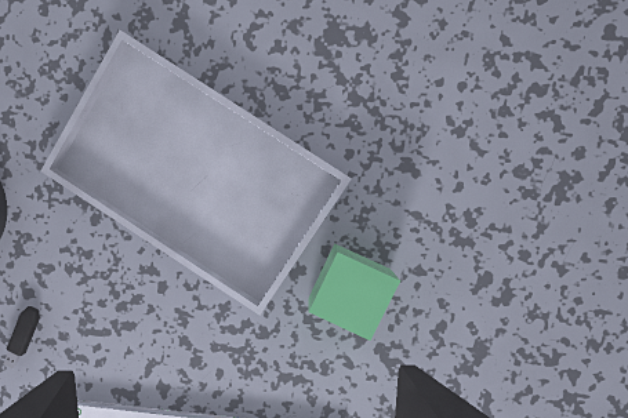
In this image, the depth of the spot at (348, 279) is roughly 341 millimeters.
Along the tool axis, the tray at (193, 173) sits beyond the tool tip by 274 millimeters.
The plug lies ahead of the gripper tips, along the gripper axis, by 266 millimeters.
Distance from the fingertips to the cube: 229 millimeters.
Seen from the wrist camera, the plug is offset from the fingertips by 157 millimeters left.
Depth aside, aligning with the tray needs a move of 28 millimeters left and 10 millimeters up.
From the hand's current position, the spot at (348, 279) is to the right.
